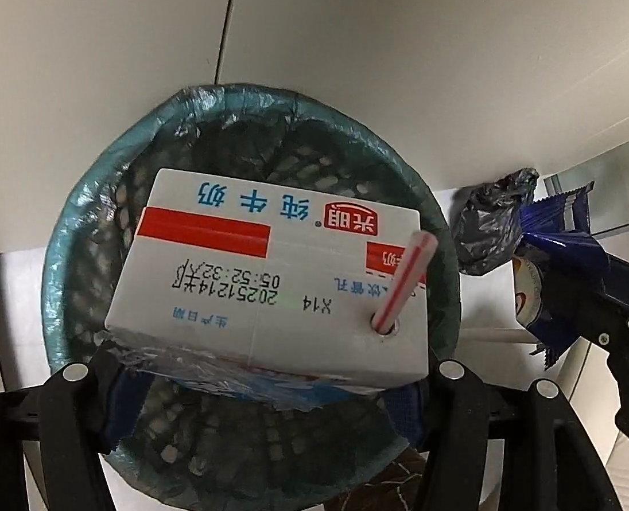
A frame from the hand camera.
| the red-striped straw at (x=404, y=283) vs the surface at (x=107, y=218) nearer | the red-striped straw at (x=404, y=283) |
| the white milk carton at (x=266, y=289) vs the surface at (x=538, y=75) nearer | the white milk carton at (x=266, y=289) |
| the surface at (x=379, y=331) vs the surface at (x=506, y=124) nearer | the surface at (x=379, y=331) |
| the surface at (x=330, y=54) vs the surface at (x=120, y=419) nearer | the surface at (x=120, y=419) |
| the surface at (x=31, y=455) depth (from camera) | 47.6 centimeters |
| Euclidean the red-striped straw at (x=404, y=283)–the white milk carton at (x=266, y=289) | 2.7 centimeters |
